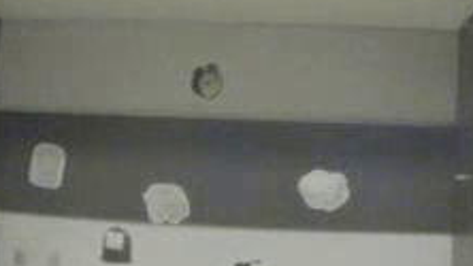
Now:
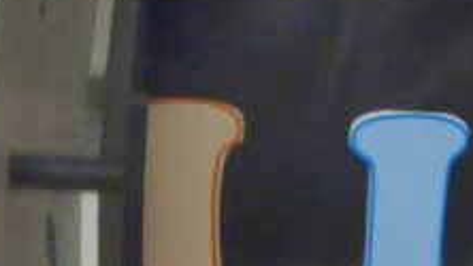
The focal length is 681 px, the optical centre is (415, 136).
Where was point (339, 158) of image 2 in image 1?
out of view
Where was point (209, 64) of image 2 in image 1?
out of view
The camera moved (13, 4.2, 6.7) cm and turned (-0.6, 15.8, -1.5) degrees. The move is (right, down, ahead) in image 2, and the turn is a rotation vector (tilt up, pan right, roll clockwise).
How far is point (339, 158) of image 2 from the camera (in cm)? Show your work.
In image 1: out of view, so can't triangulate
Depth ≈ 79.8 cm
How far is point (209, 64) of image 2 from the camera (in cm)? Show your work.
In image 1: out of view, so can't triangulate
Depth ≈ 73.1 cm
